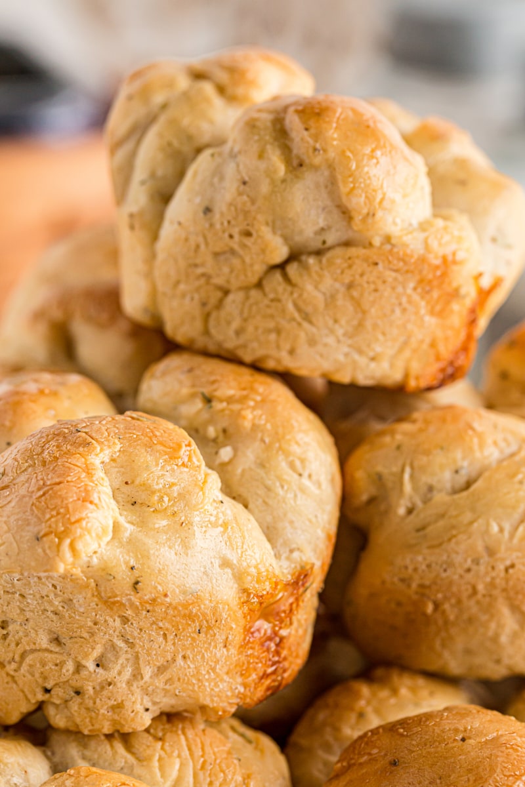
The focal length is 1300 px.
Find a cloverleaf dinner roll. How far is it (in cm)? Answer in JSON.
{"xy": [319, 250], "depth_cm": 23.1}
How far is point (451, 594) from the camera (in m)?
0.23
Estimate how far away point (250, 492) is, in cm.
22.0
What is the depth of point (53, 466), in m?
0.20
